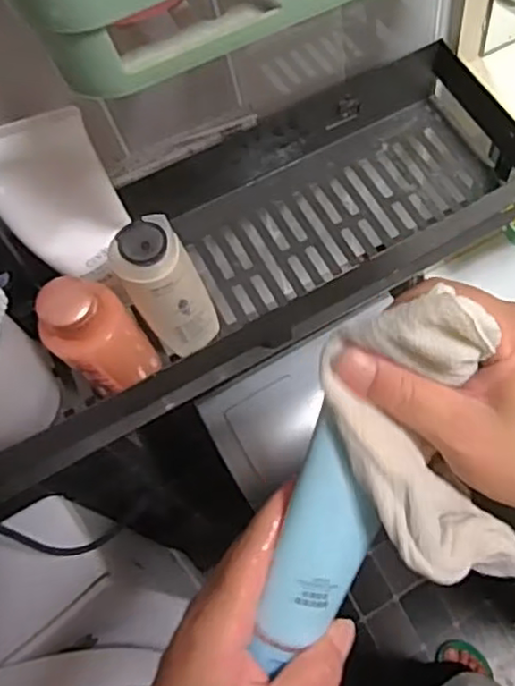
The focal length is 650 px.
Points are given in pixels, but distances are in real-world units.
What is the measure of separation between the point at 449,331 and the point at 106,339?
7.34 inches

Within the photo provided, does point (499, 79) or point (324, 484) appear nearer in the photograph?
point (324, 484)

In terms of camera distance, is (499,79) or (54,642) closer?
(499,79)

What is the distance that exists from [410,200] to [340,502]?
24.6 cm

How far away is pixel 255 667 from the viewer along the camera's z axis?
30.0 centimetres

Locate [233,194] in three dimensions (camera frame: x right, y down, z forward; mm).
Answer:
(-14, -108, 468)

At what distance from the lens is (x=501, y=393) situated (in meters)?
0.25

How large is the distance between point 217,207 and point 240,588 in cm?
26.6

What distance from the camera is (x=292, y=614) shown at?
29.6 centimetres

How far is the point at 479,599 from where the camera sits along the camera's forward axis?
130.5 cm

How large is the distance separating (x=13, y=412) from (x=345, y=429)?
20.2 cm

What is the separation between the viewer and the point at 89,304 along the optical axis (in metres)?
0.33

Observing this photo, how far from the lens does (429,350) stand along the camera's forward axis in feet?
0.80

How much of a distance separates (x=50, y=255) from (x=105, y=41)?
19.2cm

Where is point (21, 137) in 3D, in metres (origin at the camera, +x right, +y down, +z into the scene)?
(-0.105, -0.095, 0.310)

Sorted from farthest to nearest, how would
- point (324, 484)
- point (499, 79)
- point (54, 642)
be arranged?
1. point (54, 642)
2. point (499, 79)
3. point (324, 484)

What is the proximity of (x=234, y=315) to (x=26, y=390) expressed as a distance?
130 millimetres

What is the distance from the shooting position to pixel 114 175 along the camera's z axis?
40.8 centimetres

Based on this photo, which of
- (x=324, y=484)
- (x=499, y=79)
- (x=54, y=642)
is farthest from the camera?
(x=54, y=642)

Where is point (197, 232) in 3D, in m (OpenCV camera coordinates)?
(-0.039, -0.078, 0.458)

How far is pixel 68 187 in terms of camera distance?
35.0 cm

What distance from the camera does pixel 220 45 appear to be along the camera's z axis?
9.15 inches

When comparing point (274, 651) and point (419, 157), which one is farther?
point (419, 157)
